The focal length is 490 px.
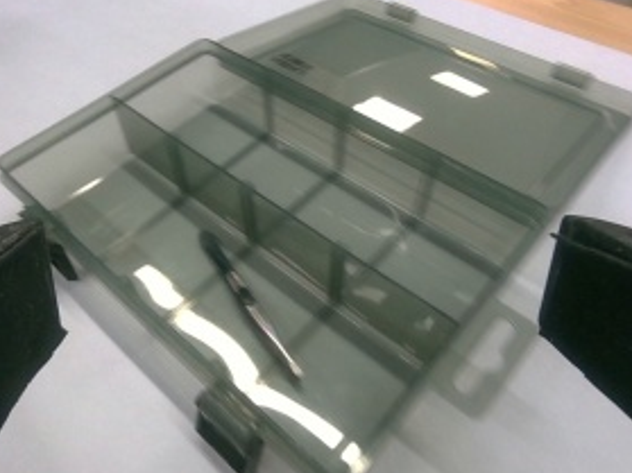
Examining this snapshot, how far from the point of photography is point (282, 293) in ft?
0.704

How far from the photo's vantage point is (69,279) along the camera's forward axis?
8.25 inches

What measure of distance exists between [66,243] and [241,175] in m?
0.098

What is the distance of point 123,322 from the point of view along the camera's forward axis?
205mm

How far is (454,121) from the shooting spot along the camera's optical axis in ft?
0.940

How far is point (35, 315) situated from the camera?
0.253 ft

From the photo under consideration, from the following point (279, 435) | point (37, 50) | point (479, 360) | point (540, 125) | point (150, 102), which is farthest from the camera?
point (37, 50)

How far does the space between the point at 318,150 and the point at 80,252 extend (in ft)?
0.433

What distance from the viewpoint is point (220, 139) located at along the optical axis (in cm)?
27.6

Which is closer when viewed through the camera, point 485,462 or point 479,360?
point 485,462

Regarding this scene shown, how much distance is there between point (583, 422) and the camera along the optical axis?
0.613 feet

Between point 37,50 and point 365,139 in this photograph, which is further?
point 37,50

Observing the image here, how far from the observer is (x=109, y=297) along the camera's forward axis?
0.212 metres

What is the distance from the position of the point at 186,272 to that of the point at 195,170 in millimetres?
47

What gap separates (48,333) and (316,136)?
195 mm

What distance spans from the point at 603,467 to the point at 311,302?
0.385 feet

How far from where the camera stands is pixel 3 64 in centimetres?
32.2

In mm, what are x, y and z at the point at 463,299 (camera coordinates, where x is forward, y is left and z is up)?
(215, -61, -27)

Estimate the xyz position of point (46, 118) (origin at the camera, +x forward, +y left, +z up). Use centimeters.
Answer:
(28.7, 16.6, 7.3)

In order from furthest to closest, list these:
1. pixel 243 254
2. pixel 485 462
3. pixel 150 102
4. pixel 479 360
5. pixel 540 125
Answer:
pixel 540 125 → pixel 150 102 → pixel 243 254 → pixel 479 360 → pixel 485 462

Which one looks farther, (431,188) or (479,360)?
(431,188)

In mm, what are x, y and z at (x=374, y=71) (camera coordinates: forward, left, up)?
(315, -36, 103)

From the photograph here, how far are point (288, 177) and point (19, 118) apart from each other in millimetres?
177
